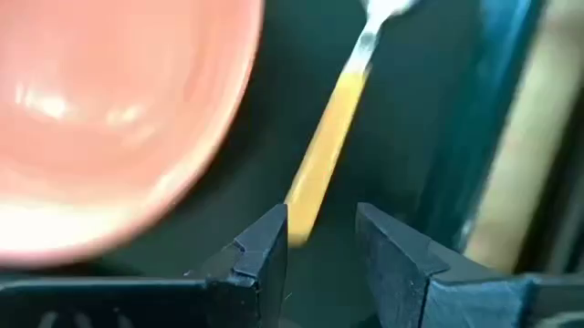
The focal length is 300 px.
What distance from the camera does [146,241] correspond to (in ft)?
0.589

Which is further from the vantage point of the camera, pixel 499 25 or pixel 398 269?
pixel 499 25

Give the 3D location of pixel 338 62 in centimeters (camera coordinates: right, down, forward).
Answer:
(2.2, -5.7, 16.3)

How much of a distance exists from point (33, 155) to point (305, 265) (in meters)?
0.174

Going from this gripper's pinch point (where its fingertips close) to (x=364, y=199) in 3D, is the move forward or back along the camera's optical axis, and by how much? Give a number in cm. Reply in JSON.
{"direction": "forward", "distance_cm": 5.6}

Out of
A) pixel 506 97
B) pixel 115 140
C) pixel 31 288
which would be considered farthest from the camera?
pixel 115 140

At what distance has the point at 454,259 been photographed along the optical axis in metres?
0.065

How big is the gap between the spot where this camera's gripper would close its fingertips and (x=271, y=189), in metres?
0.066

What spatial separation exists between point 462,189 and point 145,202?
15.2cm

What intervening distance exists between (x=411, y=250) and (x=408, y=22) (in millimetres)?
135

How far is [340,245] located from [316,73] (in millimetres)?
97

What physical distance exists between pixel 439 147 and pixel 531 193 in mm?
46

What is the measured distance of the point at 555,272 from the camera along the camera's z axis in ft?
0.445

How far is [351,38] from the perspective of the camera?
162mm

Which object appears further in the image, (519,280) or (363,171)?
(363,171)

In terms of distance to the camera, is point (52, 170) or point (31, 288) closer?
point (31, 288)

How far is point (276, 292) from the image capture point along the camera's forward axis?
0.079m

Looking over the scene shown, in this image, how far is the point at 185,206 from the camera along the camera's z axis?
17.6 cm

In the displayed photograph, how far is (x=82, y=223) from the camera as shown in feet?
0.508

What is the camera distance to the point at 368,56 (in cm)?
16.1

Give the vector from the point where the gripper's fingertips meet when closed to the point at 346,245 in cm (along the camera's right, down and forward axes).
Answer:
(1.7, 2.7, 5.8)

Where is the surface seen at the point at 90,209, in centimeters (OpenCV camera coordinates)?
(-11.3, 2.4, 16.0)

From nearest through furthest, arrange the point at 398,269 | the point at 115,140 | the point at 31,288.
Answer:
the point at 31,288
the point at 398,269
the point at 115,140

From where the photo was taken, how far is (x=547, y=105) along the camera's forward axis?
13.6cm

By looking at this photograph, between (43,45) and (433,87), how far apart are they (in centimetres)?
22.5

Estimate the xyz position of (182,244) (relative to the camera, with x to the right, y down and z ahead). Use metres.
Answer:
(-0.069, 0.047, 0.177)

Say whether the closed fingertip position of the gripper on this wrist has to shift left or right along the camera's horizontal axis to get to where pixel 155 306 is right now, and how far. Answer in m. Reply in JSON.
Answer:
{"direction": "left", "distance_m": 0.028}
